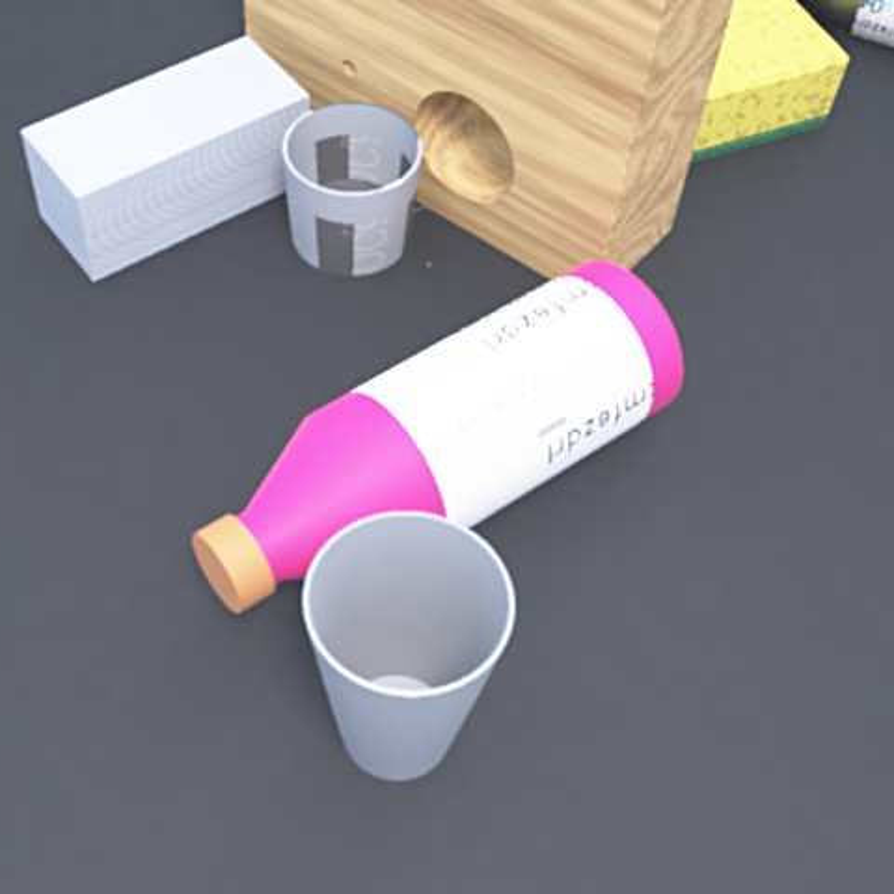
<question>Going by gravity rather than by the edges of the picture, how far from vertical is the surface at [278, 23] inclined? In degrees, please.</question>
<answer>0</answer>
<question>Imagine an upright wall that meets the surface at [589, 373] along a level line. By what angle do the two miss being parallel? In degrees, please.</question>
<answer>51</answer>
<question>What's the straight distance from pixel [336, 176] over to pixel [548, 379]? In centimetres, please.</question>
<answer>17.5</answer>
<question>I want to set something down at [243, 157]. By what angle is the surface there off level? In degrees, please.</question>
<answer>90</answer>
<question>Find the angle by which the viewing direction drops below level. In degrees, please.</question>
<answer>53</answer>
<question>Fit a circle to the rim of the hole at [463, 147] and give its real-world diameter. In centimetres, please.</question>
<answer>5.1</answer>
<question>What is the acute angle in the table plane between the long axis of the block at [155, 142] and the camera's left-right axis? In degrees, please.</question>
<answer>38</answer>
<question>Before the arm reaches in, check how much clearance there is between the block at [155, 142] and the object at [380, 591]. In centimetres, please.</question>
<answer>20.7</answer>
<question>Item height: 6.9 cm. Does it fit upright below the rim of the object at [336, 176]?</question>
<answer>no</answer>
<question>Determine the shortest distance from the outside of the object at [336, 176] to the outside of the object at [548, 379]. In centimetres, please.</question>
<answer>7.0</answer>
